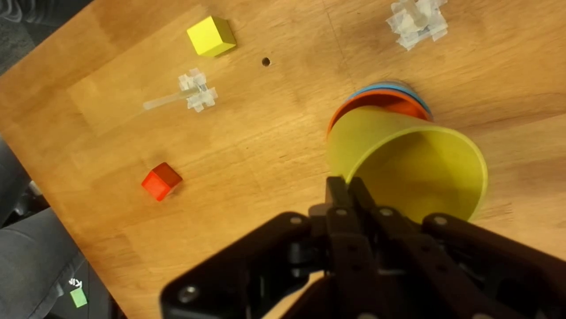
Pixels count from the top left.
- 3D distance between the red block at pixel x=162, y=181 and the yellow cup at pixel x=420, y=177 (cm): 34.3
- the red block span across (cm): 4.7
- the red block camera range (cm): 44.3
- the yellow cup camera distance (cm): 21.8
